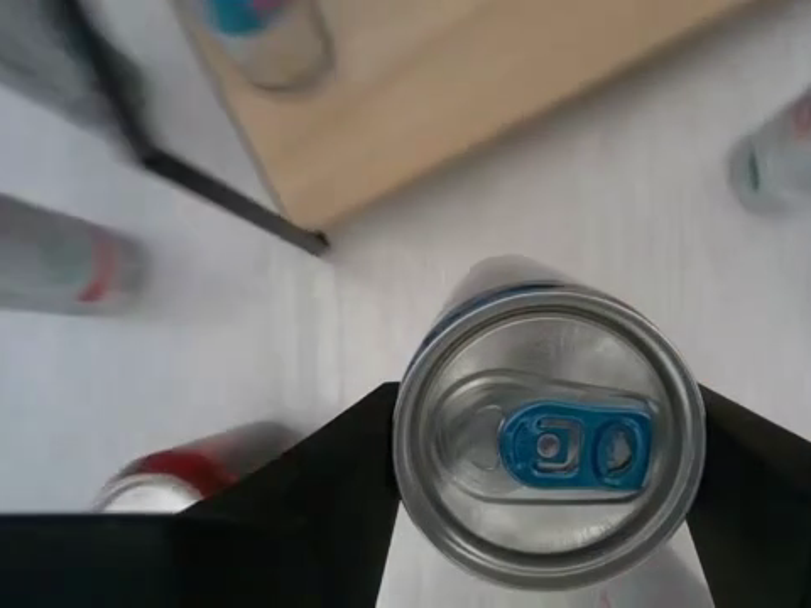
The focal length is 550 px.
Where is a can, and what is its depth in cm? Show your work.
Location: (549, 431)
Endpoints: (406, 373), (690, 502)
Size in the image = sqrt((690 - 406)**2 + (502 - 373)**2) = 312 px
Physical size ~ 4.9 cm
Depth = focal length * physical size / size in the image = 550 * 4.9 / 312 = 8.6 cm
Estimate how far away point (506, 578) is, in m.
0.085
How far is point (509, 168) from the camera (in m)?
0.348
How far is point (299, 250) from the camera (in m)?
0.345
